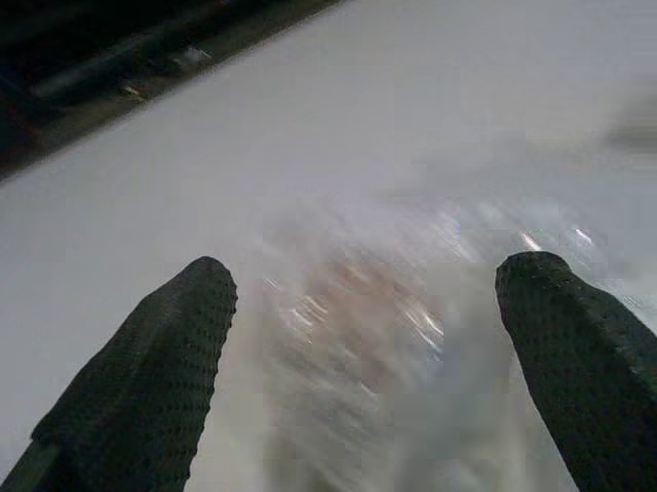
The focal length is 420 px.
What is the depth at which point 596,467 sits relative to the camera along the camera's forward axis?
0.067 m

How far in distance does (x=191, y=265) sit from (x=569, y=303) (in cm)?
7.7

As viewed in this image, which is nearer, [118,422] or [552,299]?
[118,422]

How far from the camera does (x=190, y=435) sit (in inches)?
2.90

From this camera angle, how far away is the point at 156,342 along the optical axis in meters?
0.067

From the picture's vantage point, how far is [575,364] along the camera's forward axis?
0.230ft

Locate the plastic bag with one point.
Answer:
(380,338)

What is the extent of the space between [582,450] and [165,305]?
7.7 cm

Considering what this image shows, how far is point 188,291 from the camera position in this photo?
82mm

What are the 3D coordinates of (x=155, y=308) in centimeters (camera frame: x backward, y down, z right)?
(-7.6, 1.1, -3.2)

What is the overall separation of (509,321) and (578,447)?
0.030 metres

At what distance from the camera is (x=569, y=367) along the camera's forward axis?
0.072 metres

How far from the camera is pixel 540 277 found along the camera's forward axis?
85 mm

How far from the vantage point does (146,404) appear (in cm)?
6.1

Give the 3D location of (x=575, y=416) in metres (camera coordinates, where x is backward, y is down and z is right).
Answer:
(-0.071, 0.029, 0.042)

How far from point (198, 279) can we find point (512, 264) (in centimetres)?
7.0
